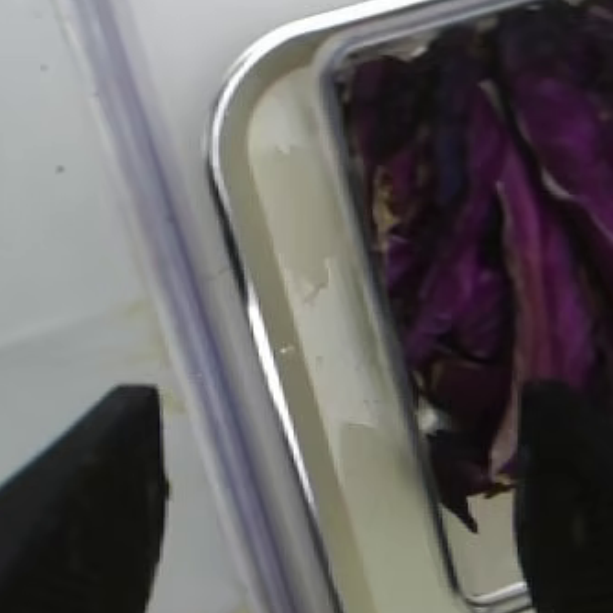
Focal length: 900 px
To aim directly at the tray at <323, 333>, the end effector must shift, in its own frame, down.
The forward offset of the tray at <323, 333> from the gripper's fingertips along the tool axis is 4.3in.
